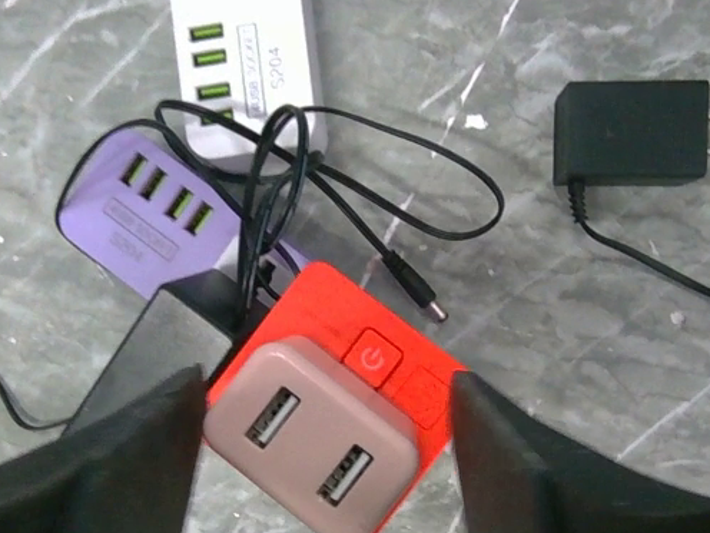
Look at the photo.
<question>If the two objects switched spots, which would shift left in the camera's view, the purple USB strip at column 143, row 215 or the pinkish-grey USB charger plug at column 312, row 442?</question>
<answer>the pinkish-grey USB charger plug</answer>
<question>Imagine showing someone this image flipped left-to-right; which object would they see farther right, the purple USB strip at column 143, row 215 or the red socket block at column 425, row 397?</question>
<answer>the purple USB strip</answer>
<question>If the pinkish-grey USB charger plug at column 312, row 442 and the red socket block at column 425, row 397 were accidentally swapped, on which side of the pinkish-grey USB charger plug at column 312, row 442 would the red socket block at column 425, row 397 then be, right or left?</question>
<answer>left</answer>
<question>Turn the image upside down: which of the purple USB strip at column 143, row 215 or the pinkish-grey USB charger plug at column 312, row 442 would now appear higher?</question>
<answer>the pinkish-grey USB charger plug</answer>
